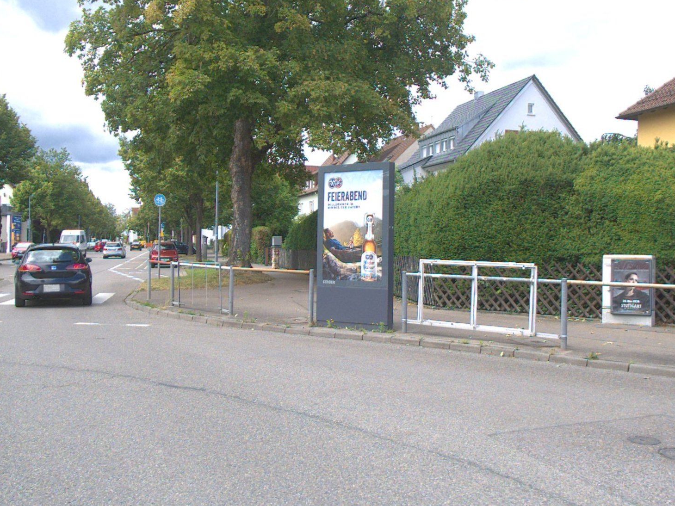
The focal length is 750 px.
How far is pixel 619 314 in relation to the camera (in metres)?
12.7

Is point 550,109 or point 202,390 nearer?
point 202,390

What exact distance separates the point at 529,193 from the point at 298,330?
16.2 feet

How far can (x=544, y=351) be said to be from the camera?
9766 mm

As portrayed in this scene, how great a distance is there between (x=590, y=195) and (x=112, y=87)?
18.7 m

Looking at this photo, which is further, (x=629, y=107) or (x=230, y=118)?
(x=629, y=107)

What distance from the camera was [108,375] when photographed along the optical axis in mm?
8575

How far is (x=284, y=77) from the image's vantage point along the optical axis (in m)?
22.0

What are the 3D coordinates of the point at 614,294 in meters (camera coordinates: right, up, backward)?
(4.68, -0.67, -12.76)

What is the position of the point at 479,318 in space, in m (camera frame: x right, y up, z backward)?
(2.49, -1.10, -13.19)

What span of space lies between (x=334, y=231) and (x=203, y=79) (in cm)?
784

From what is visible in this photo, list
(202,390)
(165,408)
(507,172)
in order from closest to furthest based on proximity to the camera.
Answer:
1. (165,408)
2. (202,390)
3. (507,172)

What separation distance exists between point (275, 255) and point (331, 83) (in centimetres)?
1871

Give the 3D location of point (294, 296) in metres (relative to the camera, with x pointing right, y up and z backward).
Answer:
(-1.02, -0.98, -17.70)

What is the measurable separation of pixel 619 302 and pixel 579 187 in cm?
205

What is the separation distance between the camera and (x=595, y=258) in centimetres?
1329

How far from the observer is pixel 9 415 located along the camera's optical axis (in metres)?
6.68

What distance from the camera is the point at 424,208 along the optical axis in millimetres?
15250

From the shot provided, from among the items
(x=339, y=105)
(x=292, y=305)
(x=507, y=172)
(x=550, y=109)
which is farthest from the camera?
(x=550, y=109)

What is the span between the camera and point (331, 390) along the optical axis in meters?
7.71

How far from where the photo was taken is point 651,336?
11.1m

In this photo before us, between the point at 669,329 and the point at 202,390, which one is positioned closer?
the point at 202,390

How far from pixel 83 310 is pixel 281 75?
25.5 ft
